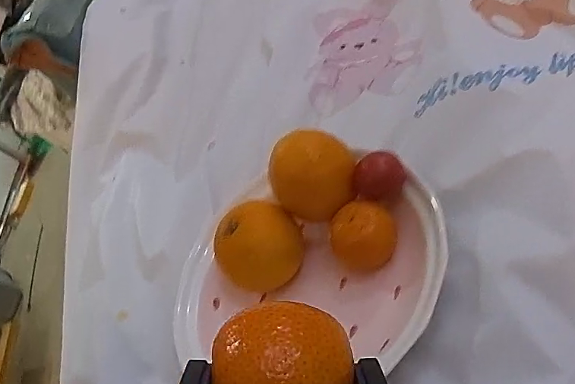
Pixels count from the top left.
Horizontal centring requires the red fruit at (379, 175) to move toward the left.
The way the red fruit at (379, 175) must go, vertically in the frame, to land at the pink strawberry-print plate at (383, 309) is down.
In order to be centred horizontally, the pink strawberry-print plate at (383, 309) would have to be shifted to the left.
